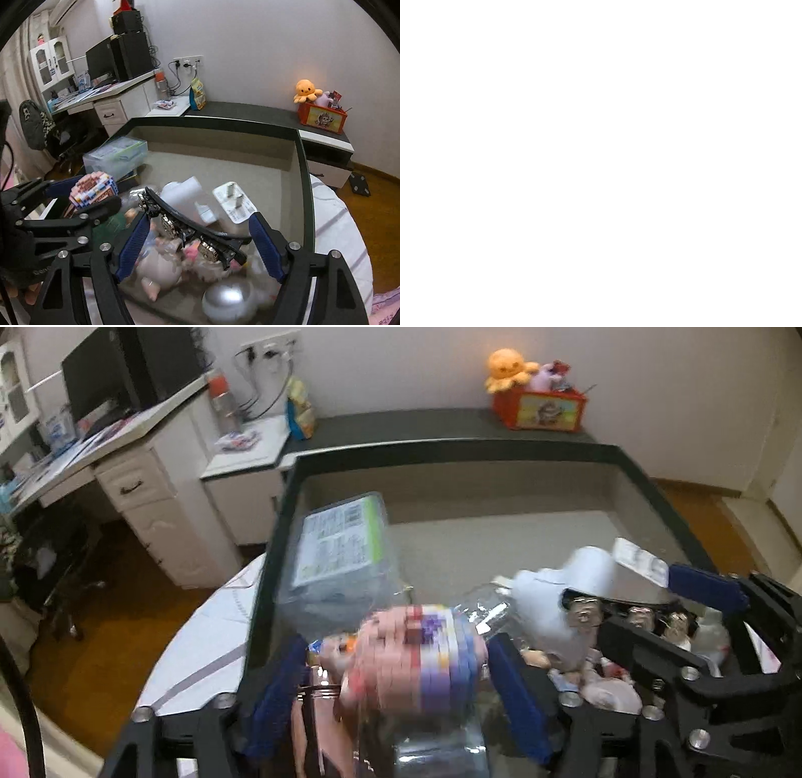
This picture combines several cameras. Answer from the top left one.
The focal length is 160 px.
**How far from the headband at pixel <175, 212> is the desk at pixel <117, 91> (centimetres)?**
approximately 100.3 cm

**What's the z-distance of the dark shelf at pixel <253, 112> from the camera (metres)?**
approximately 1.026 m

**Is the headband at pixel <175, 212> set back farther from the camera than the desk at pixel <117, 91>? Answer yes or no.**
no

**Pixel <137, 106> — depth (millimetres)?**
approximately 1024 mm

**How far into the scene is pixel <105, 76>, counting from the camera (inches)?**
approximately 50.5 in

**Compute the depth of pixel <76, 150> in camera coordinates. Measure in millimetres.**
approximately 1445 mm

